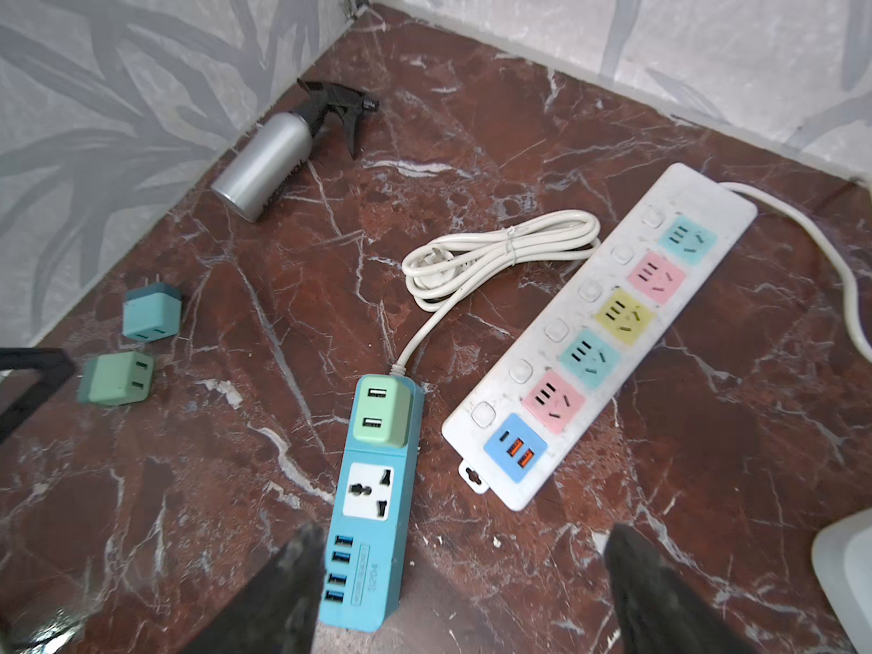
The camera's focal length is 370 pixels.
1. A tray lid slides in from the camera's right side. Which is hidden first: the long white power strip at pixel (516, 425) or the blue power strip at pixel (378, 468)?
A. the long white power strip
B. the blue power strip
A.
2. If the camera image is displayed rotated a half-turn, which side, left or right, would the long white power strip at pixel (516, 425) be on relative to the blue power strip at pixel (378, 468)?
A. left
B. right
A.
